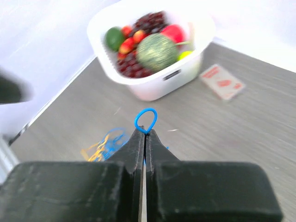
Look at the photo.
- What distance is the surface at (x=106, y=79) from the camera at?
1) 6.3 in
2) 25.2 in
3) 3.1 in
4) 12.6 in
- 2
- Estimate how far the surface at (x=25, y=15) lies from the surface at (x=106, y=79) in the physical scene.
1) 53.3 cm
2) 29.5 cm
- 2
